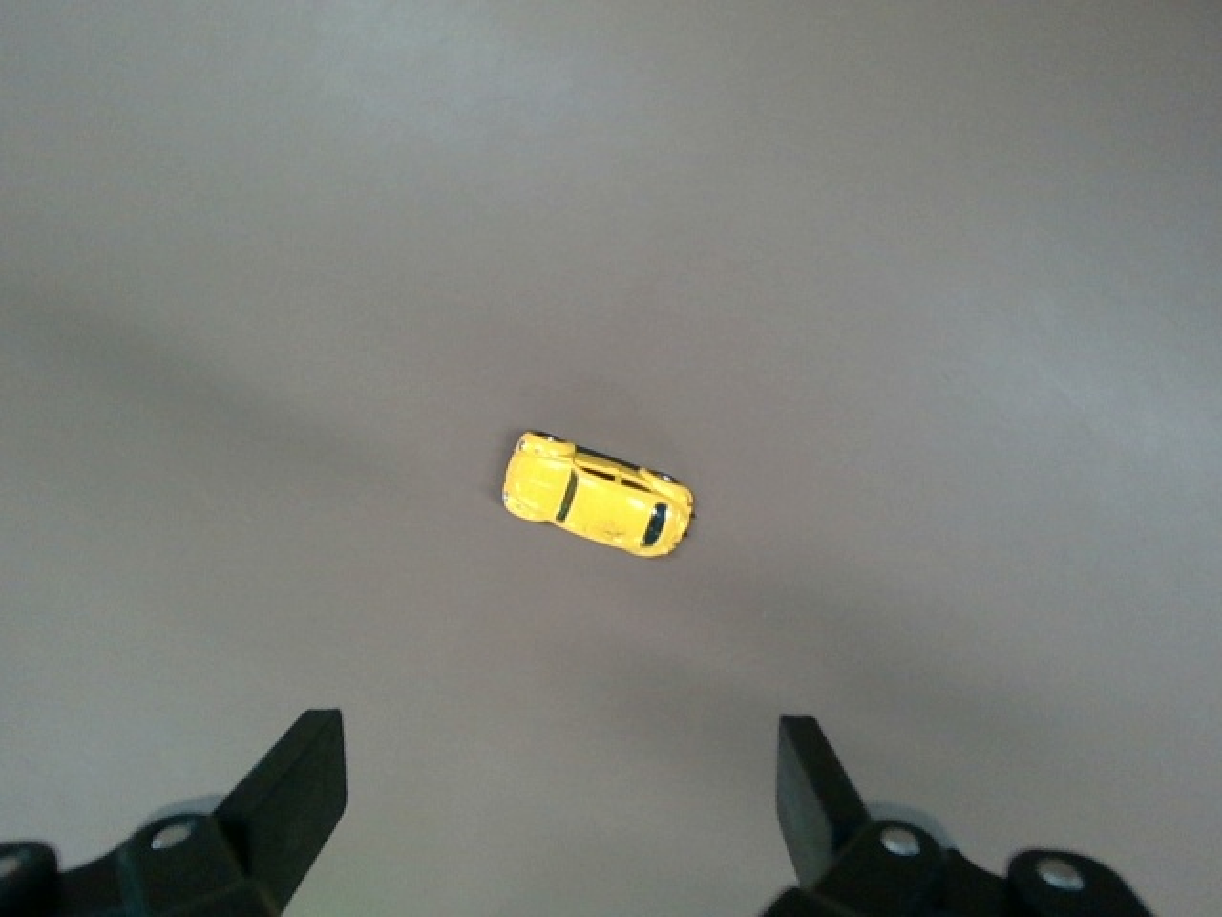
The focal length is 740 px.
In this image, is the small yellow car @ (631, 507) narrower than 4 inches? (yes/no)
Yes.
